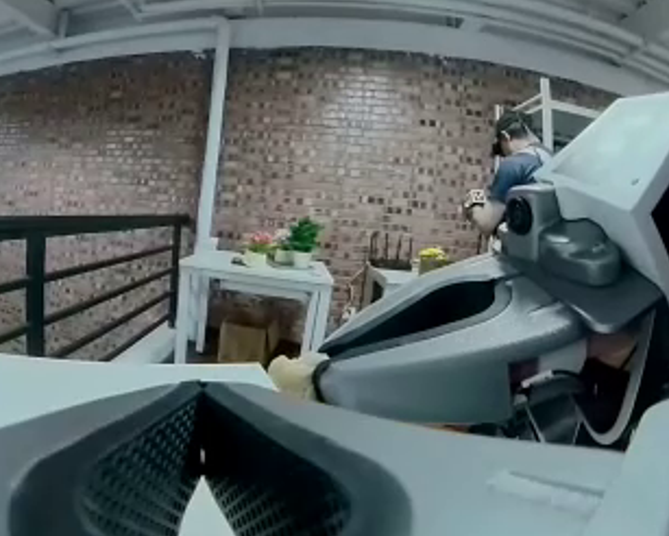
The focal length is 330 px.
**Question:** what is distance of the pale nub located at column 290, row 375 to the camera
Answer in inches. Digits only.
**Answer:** 5.8

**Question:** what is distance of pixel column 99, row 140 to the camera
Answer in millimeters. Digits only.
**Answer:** 2220

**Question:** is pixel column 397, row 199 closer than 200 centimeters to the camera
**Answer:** no

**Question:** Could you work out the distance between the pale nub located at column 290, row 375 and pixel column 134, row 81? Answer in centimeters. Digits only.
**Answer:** 306.8

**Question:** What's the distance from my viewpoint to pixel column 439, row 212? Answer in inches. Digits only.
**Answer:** 100.7

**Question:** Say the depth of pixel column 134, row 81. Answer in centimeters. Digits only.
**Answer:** 217.2

